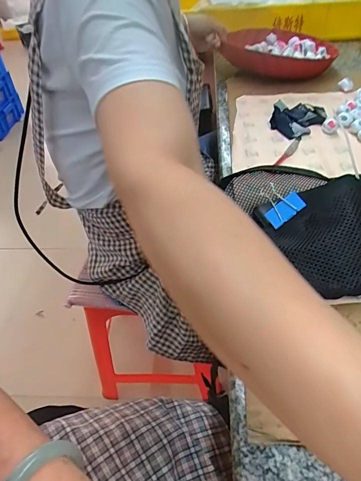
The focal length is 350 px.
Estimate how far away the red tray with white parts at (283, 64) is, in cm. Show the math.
Edges: (221, 44), (332, 62)
True size: about 25.3 cm
Size in pixels = sqrt((332 - 221)^2 + (62 - 44)^2) = 112 px
Depth = focal length * true size / size in pixels = 350 * 25.3 / 112 = 79.1 cm
